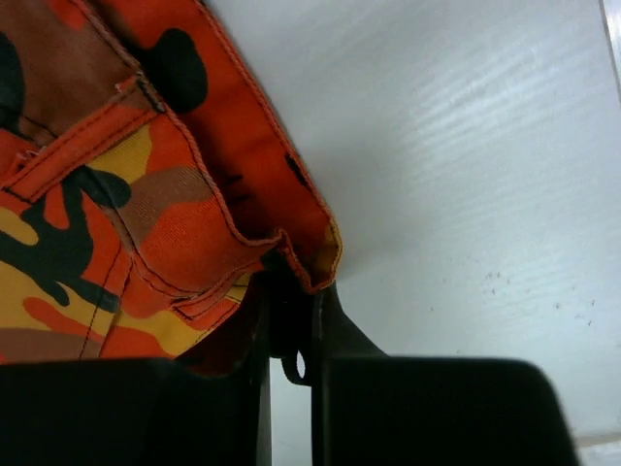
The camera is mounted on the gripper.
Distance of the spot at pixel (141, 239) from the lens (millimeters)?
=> 129
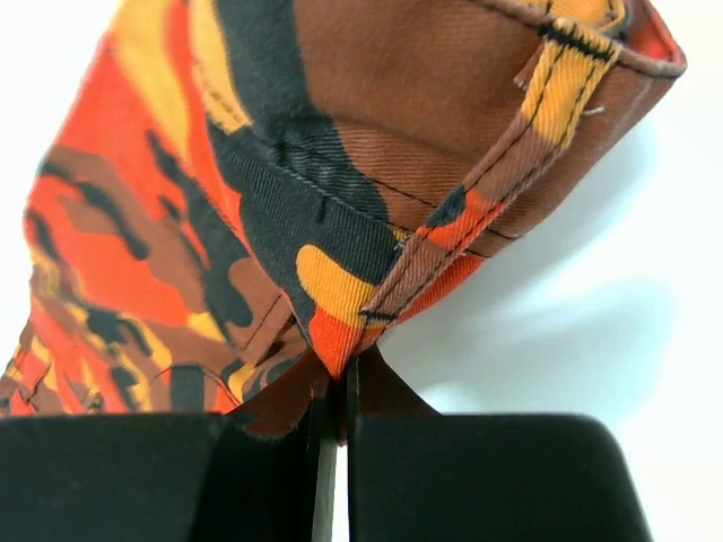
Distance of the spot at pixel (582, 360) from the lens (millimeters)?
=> 170
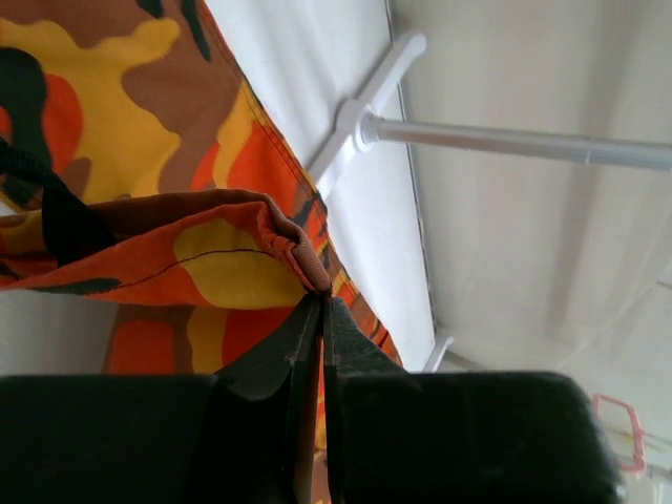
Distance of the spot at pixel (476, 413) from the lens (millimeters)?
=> 32
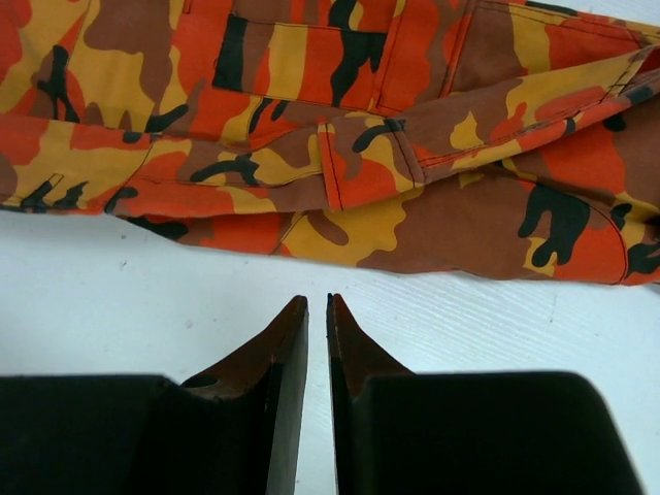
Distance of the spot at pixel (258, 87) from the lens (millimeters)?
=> 365
